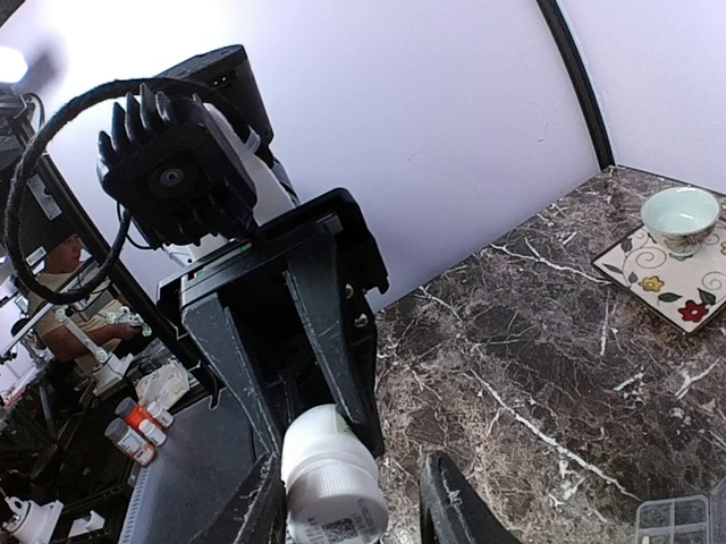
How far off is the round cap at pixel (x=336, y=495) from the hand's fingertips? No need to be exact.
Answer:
roughly 1 cm
